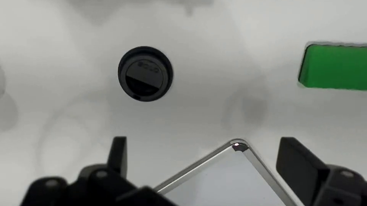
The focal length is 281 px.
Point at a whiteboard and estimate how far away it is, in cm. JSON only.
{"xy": [227, 183], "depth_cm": 48.0}
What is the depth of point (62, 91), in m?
0.428
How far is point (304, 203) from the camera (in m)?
0.131
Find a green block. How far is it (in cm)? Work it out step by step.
Pixel: (345, 67)
Opposite edges: (343, 89), (346, 43)
Size in the image = √((346 − 343)² + (89 − 43)²) = 46 px
Actual size ≈ 6.2 cm
Depth = focal length × actual size / size in the image = 281 × 6.2 / 46 = 37.9 cm
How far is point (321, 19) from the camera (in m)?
0.364
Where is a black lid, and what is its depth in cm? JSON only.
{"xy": [145, 73], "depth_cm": 40.4}
